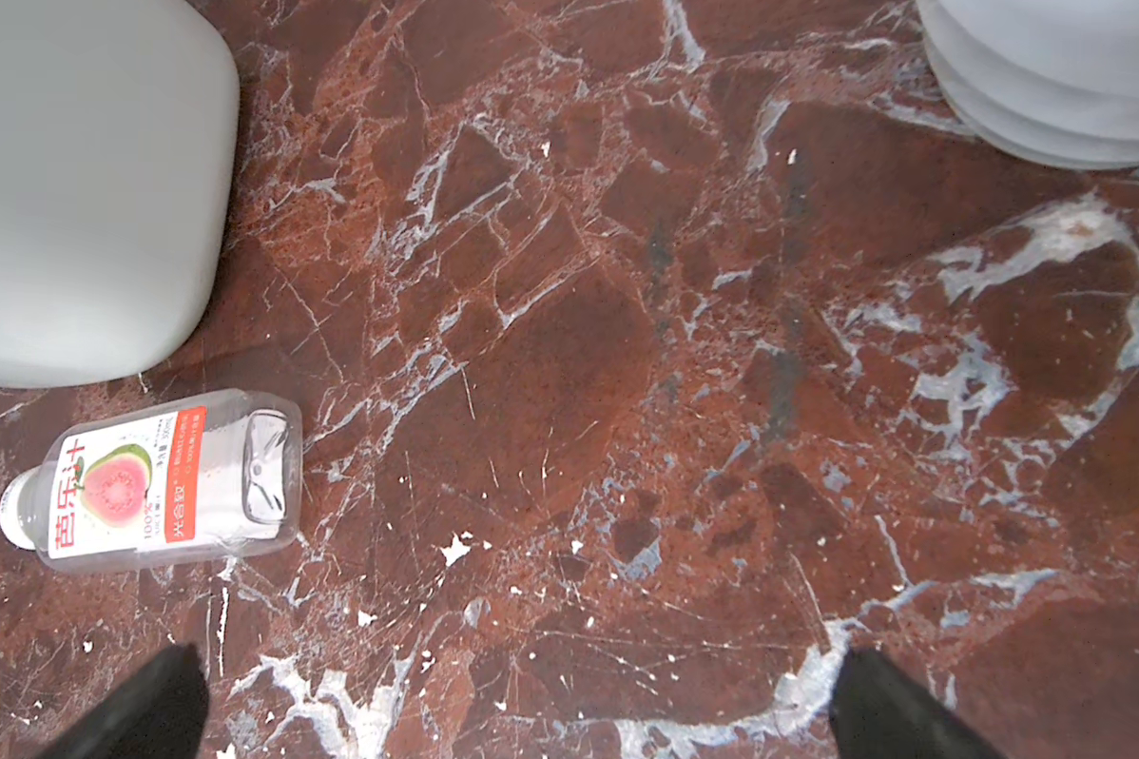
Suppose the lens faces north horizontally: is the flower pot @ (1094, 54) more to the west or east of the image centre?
east

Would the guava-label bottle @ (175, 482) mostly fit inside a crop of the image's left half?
yes

